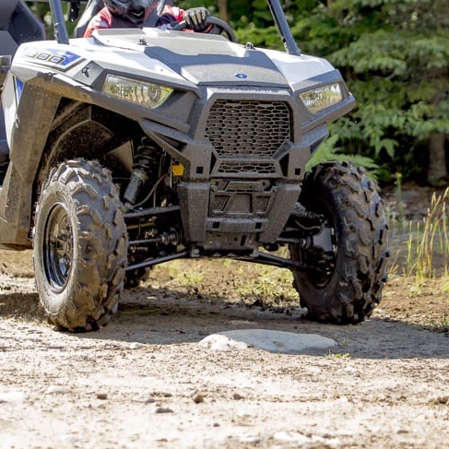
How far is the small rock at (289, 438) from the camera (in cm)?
916.4
